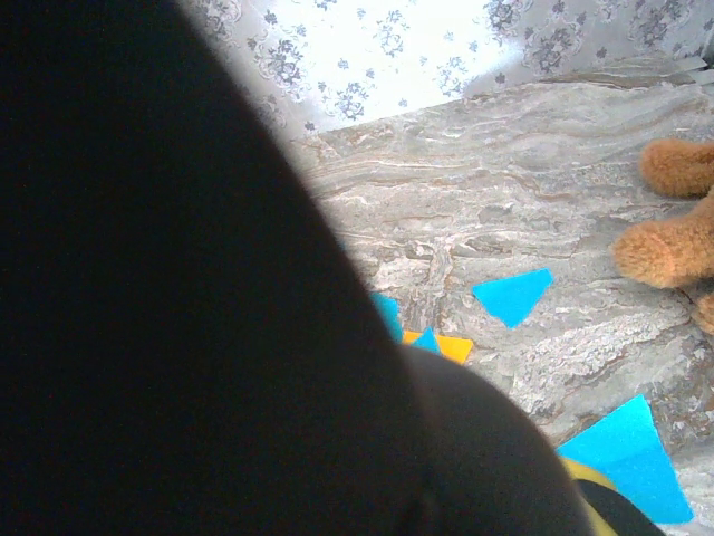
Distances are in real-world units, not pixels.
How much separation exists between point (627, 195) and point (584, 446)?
0.232 m

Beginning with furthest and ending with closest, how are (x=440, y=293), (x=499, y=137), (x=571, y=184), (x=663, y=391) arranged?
1. (x=499, y=137)
2. (x=571, y=184)
3. (x=440, y=293)
4. (x=663, y=391)

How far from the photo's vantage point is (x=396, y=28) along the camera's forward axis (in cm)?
45.1

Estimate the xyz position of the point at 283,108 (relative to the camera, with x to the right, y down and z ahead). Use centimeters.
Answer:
(-8.8, -18.8, 51.1)

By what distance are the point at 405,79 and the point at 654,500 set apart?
44.5cm

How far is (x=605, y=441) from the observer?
0.281 meters

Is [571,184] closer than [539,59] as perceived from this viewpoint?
Yes

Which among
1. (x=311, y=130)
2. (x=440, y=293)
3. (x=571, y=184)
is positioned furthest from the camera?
(x=311, y=130)

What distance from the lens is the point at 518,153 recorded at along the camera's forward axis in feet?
1.476

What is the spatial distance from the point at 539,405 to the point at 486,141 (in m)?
0.287

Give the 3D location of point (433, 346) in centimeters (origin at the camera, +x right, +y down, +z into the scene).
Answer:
(5.9, 6.2, 34.5)

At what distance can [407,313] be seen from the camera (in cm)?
37.0

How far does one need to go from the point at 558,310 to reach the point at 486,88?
0.302 meters

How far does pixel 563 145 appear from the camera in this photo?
1.451ft

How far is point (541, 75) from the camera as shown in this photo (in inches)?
20.01

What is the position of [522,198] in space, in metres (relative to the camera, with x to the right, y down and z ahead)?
(0.157, -0.067, 0.415)

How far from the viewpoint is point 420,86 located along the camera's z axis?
50.5 centimetres

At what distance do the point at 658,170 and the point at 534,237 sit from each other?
0.118 metres

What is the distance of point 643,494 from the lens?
262 mm

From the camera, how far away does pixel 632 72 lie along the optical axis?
48.5 centimetres

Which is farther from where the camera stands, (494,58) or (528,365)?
(494,58)

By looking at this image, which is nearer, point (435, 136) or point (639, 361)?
point (639, 361)

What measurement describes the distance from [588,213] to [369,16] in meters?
0.289
